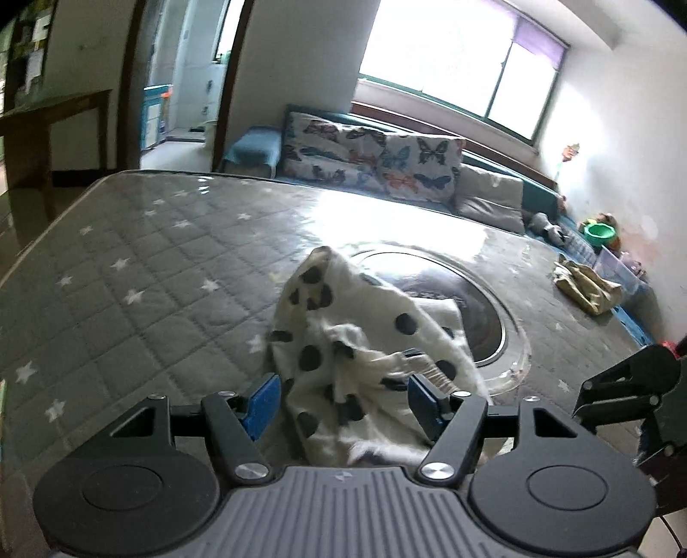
What's the depth to the spot at pixel (214,183)? [centimetres] A rough figure will do.
57
At which pixel can you see the yellow cloth, and how far away, in centimetres? If something is missing from the image, reply 'NOT_FOUND'.
(588,288), 61 cm
Guess how far the spot at pixel (516,218) is from the lens. [centimetres] A rough figure will do.
201
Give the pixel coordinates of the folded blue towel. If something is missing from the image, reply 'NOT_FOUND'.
NOT_FOUND
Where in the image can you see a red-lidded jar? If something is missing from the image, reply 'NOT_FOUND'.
NOT_FOUND
